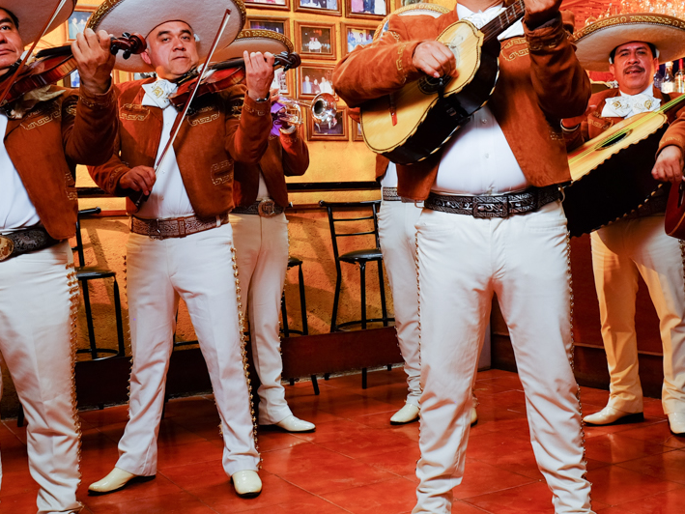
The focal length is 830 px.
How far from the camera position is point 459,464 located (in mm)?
2527

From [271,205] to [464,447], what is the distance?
2084mm

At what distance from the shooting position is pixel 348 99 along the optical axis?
2479 millimetres

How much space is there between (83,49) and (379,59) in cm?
87

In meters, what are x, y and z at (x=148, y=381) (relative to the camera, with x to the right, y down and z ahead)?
(-0.77, 0.49, 3.36)

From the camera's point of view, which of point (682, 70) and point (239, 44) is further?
point (682, 70)

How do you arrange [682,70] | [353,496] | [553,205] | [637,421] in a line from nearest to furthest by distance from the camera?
[553,205]
[353,496]
[637,421]
[682,70]

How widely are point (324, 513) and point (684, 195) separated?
1798mm

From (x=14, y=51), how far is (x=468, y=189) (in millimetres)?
1538

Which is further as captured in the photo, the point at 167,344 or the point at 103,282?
the point at 103,282

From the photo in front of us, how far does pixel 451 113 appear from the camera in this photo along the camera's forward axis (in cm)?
231

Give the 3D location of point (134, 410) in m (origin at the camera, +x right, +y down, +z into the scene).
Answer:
(-0.83, 0.61, 3.39)

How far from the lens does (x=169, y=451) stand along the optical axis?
3940mm

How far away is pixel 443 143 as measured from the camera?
7.83ft

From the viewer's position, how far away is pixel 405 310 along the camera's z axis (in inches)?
169

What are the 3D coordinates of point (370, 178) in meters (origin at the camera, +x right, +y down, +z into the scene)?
(0.20, -0.57, 6.03)

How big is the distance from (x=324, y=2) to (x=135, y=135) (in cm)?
284

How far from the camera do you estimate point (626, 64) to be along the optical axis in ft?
12.7

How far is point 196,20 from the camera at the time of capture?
11.4 ft

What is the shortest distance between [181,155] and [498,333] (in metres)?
2.90

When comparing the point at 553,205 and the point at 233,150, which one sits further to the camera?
the point at 233,150

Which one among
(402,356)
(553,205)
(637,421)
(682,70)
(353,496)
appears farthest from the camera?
(682,70)

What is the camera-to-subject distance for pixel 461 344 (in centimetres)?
246
